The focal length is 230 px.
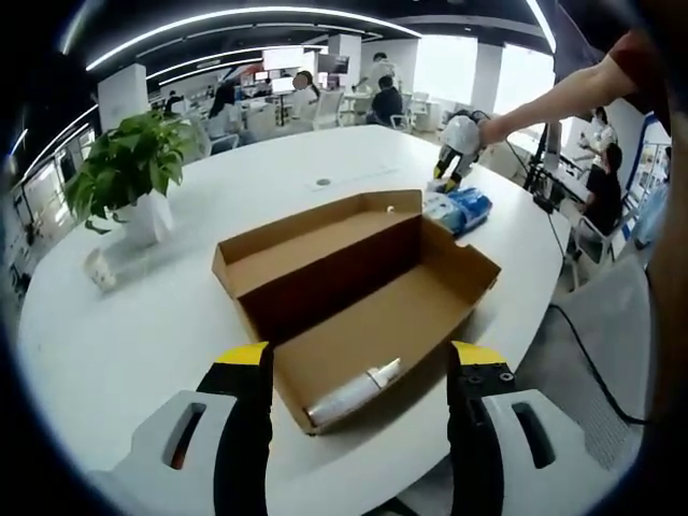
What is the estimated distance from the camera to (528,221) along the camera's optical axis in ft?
1.730

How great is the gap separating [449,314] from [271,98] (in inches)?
124.29

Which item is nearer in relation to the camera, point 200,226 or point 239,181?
point 200,226

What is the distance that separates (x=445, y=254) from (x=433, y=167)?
532 millimetres

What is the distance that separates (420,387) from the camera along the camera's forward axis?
23.1cm

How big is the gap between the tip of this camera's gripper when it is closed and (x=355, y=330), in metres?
0.172

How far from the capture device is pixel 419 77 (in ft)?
14.123

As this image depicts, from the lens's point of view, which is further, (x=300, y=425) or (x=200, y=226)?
(x=200, y=226)

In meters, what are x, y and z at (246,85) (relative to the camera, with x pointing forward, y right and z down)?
(4.295, -2.783, -4.271)

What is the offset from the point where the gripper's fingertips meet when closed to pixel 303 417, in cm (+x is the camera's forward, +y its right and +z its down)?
(2.7, -4.0, 9.1)

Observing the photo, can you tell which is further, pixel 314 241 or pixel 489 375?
pixel 314 241

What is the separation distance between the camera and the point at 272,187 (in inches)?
22.58

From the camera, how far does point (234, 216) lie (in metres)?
0.473

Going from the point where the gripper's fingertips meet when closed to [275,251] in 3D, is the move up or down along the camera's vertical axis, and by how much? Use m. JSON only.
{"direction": "up", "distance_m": 0.049}

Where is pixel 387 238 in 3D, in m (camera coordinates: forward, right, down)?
(0.320, 0.047, -0.017)

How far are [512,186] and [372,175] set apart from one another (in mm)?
570

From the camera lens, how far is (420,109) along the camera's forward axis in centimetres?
406.3

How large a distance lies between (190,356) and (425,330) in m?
0.331

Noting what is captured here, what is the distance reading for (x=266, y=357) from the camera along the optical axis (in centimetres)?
9.6

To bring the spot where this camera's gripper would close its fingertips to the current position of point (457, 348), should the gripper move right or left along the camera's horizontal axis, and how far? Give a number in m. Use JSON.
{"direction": "right", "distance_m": 0.055}

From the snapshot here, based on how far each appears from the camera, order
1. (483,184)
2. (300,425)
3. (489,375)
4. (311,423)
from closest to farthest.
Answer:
(489,375) → (300,425) → (311,423) → (483,184)

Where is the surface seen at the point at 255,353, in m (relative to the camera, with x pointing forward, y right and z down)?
(0.094, -0.047, 0.049)

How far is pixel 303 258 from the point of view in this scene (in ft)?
0.930

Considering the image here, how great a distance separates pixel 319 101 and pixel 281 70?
1409 millimetres

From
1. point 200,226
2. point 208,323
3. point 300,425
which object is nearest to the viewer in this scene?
point 300,425

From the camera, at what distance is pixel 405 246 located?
0.356 meters

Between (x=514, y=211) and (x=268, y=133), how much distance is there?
280.5cm
